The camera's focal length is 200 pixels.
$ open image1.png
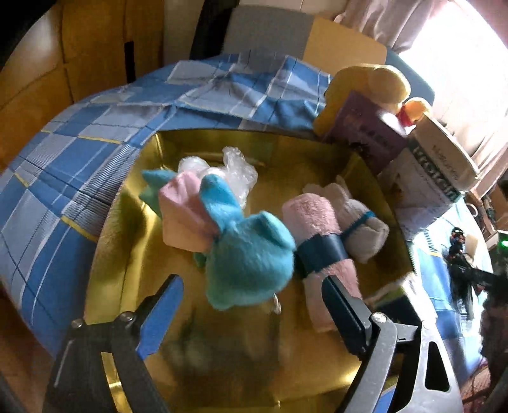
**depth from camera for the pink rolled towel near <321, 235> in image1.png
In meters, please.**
0.161 meters

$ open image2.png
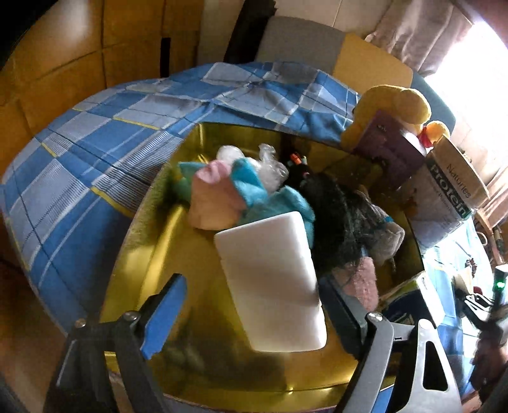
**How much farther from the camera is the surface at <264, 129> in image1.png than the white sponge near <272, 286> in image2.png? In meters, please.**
0.193 meters

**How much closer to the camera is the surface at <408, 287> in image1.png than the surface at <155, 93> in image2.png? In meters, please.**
0.282 meters

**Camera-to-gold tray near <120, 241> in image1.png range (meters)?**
0.148 meters

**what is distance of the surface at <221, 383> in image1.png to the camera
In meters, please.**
0.118 meters

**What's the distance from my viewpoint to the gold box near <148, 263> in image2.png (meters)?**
0.161 meters

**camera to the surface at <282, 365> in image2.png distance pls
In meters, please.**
0.130 meters

